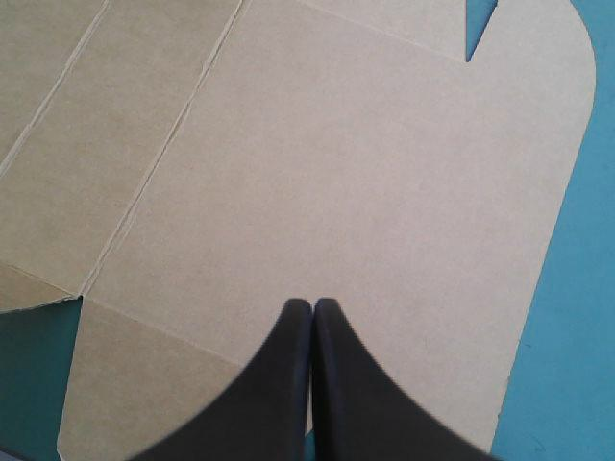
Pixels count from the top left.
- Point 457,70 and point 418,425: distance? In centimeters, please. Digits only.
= 34.5
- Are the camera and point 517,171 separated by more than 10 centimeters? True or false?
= true
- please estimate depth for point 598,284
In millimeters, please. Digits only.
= 329
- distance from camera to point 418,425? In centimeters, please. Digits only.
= 6.8
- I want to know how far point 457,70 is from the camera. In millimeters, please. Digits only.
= 368
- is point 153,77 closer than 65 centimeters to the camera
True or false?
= true
